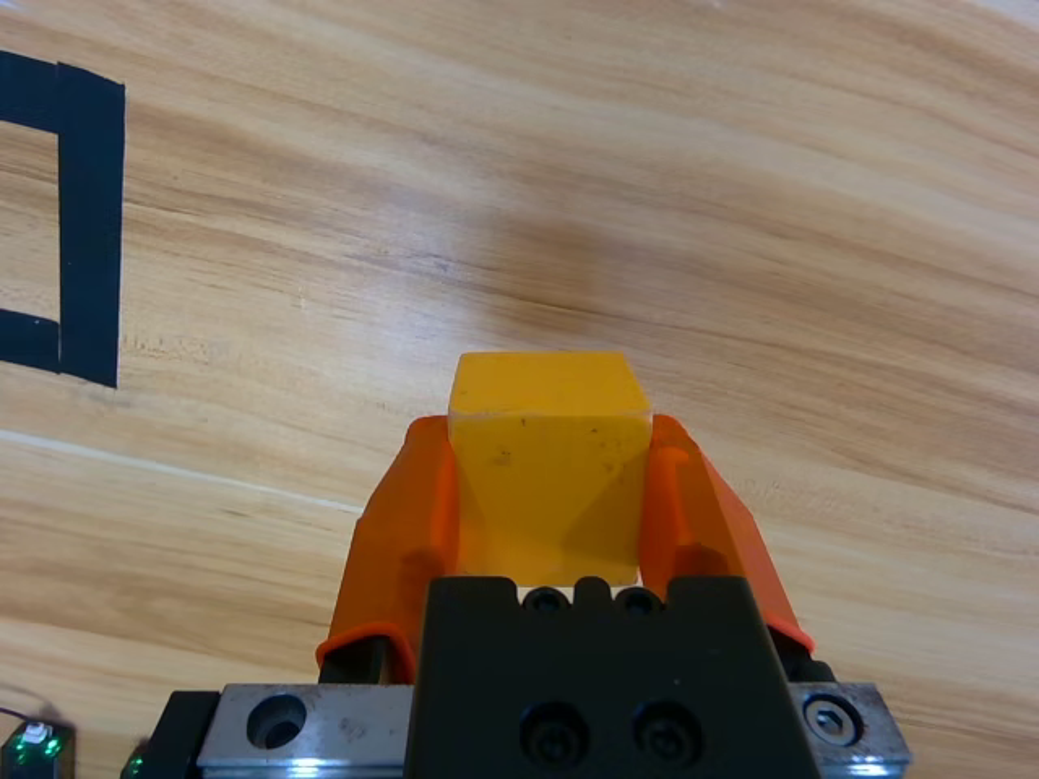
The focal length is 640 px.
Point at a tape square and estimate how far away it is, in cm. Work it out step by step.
Pixel: (73, 228)
Endpoints: (63, 64), (63, 372)
Size in pixels = 372 − 64 = 308 px
Real size ≈ 10.1 cm
Distance = focal length × real size ÷ size in pixels = 640 × 10.1 ÷ 308 = 21.0 cm
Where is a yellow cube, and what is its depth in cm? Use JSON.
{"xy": [547, 463], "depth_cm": 12.9}
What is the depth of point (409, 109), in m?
0.19
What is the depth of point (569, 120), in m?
0.20
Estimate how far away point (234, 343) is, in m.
0.22
